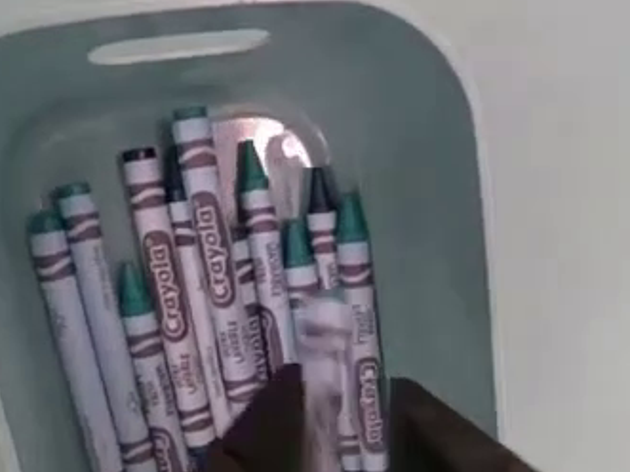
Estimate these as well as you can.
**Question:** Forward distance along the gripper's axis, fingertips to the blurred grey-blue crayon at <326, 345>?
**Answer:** 6.1 cm

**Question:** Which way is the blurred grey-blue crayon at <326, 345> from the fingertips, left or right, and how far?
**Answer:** left: 0.2 cm

